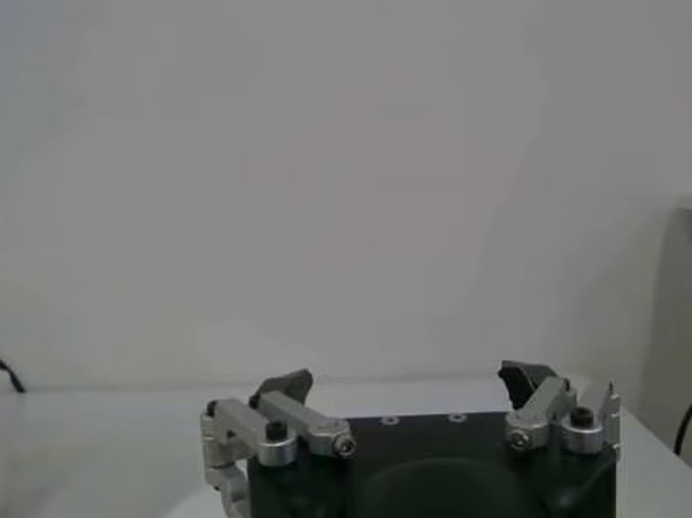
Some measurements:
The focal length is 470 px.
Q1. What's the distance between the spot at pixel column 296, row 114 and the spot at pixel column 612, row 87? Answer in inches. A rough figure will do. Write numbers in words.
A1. fourteen inches

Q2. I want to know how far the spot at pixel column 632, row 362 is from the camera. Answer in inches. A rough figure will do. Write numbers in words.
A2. twenty-two inches

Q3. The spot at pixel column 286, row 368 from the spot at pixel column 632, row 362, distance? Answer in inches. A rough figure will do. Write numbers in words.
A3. seventeen inches

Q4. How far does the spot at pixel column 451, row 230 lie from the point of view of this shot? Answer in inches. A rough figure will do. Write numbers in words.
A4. twenty-two inches

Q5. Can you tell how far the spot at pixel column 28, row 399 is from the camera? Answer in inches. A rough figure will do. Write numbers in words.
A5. twenty-four inches

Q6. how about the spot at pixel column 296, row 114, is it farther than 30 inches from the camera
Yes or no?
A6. no

